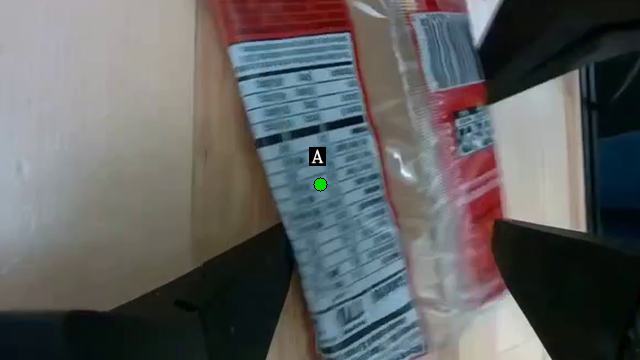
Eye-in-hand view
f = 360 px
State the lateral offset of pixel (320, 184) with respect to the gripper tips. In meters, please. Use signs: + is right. -0.019
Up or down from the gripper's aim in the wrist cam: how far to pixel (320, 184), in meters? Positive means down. -0.022
